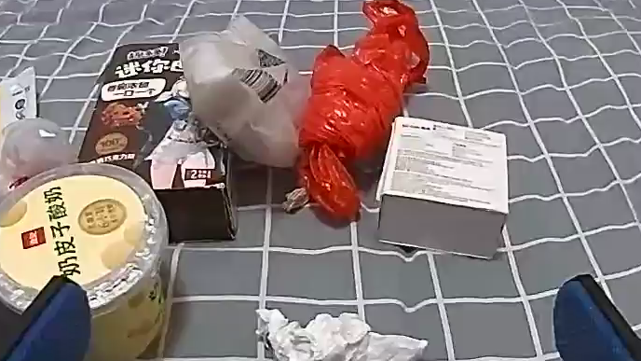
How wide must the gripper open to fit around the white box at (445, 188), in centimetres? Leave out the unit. 7.1
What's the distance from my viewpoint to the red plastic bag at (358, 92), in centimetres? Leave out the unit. 35.1
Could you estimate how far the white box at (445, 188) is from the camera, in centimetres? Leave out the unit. 30.8
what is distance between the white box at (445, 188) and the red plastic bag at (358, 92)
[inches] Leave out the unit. 3.3
